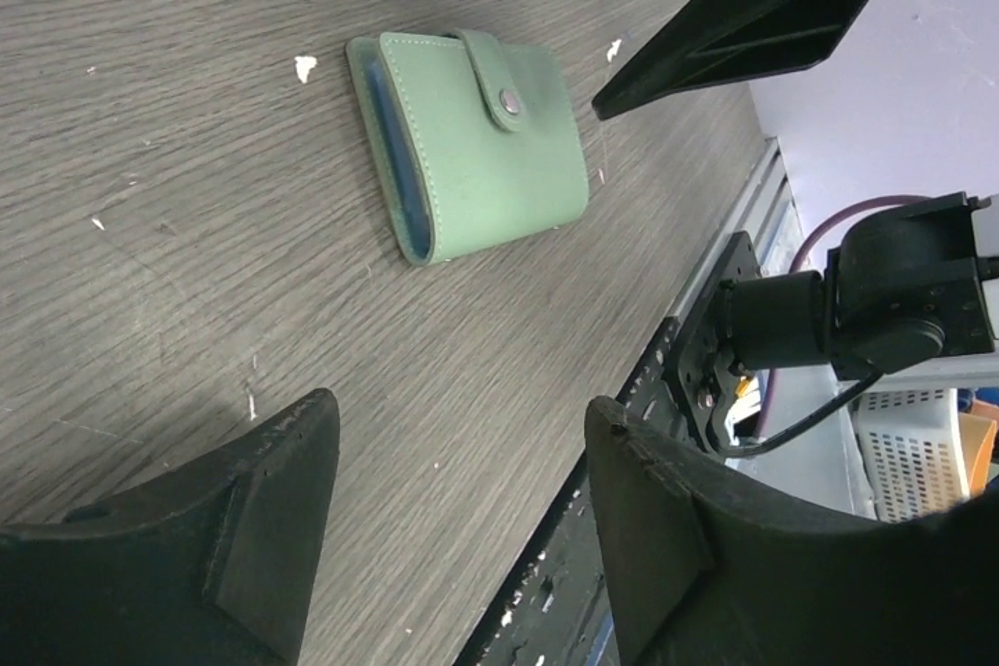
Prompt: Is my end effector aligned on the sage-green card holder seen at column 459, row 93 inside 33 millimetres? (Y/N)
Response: Y

